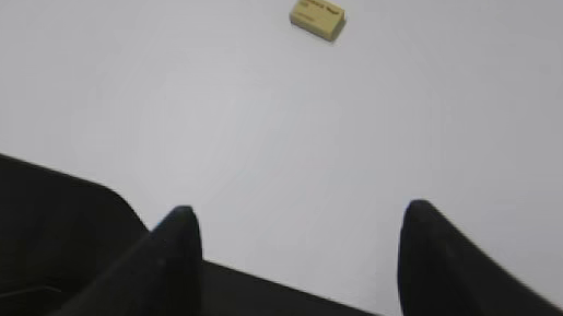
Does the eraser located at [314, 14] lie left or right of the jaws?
right
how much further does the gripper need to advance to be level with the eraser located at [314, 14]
approx. 0.258 metres
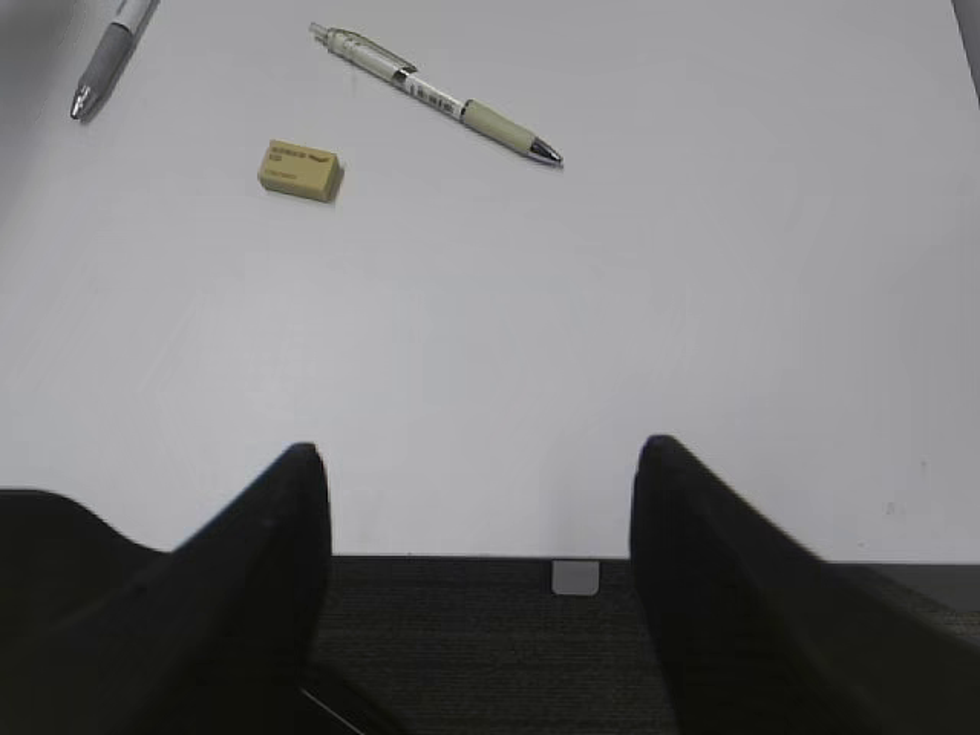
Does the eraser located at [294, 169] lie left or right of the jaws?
left
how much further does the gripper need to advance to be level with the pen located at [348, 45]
approx. 0.307 metres
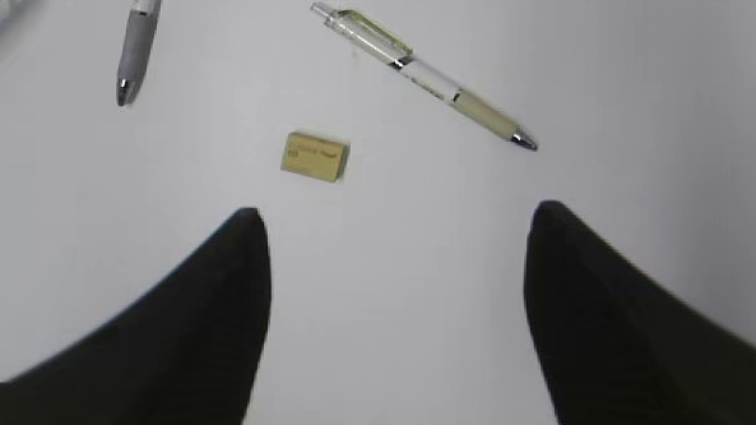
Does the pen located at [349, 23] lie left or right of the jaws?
left
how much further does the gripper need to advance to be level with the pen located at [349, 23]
approx. 0.232 metres
